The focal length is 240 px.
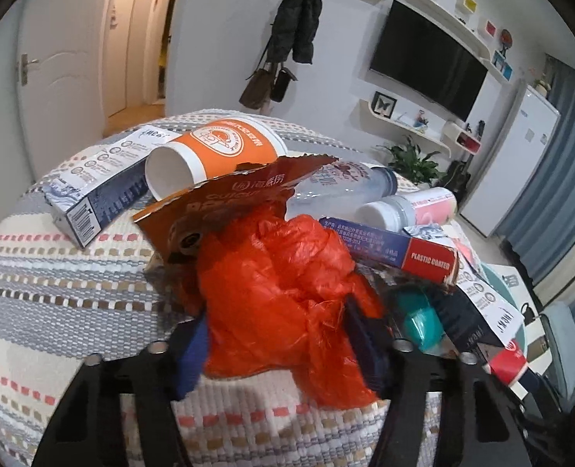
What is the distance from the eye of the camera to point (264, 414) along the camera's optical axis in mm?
98

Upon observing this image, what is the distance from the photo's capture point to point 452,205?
24.0cm

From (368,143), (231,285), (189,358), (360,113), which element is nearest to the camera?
(189,358)

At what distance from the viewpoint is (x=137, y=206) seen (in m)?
0.171

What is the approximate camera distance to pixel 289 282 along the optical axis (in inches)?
3.85

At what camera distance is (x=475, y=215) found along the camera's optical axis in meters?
1.923

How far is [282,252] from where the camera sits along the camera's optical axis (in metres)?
0.097

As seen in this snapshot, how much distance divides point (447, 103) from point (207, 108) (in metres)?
1.889

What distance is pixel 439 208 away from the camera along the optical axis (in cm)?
22.2

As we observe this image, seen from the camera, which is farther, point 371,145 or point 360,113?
point 371,145

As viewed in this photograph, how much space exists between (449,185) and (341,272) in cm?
252.3

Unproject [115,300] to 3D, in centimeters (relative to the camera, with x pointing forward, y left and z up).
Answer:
(11.6, 10.7, -4.1)

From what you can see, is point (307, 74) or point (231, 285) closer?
point (231, 285)

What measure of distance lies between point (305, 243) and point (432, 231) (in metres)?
0.151

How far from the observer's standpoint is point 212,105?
143.5 cm

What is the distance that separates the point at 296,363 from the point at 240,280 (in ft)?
0.161

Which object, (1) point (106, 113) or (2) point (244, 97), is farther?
(1) point (106, 113)

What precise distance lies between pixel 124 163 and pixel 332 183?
16.5 cm

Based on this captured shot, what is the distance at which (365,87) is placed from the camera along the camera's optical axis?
142.1 cm

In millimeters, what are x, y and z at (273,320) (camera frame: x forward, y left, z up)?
(90, 5, -34)

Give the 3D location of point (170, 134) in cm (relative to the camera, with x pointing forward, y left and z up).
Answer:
(18.9, 10.8, 9.3)

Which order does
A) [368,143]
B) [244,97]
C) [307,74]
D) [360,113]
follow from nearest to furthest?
[244,97], [307,74], [360,113], [368,143]

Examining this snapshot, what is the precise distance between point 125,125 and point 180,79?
3.575 ft
